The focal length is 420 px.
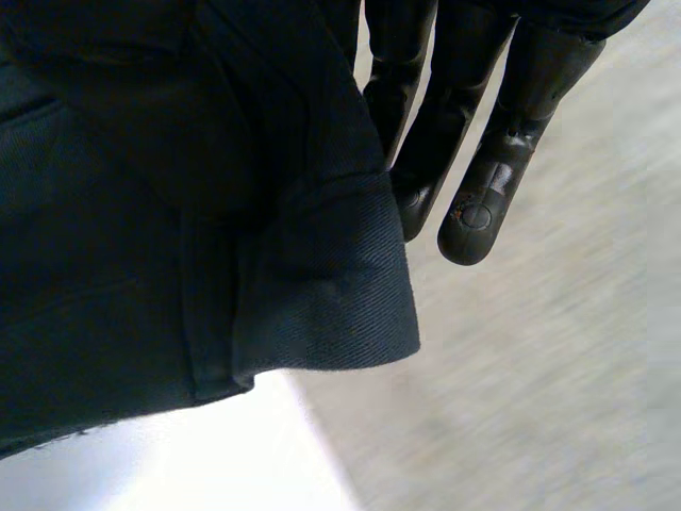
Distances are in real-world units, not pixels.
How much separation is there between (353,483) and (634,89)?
2.015 feet

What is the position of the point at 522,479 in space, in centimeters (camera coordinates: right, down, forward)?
(22.9, 28.0, 51.2)

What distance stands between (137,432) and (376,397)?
12.78 inches

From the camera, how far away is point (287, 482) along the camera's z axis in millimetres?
462

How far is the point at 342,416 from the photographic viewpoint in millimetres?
586

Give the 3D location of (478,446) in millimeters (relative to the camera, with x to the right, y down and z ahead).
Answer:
(180, 247, 529)

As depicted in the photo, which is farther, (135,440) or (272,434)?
(272,434)

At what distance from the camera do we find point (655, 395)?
1.549ft

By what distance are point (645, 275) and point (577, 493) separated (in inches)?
10.62

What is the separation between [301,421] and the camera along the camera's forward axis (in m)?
0.560

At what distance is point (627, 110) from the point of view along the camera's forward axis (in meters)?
0.490

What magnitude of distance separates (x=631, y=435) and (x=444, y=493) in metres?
0.233

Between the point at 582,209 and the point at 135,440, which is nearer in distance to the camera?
the point at 135,440

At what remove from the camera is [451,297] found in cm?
54.6

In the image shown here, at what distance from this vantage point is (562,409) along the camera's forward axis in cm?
50.1

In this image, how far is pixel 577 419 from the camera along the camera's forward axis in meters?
0.496
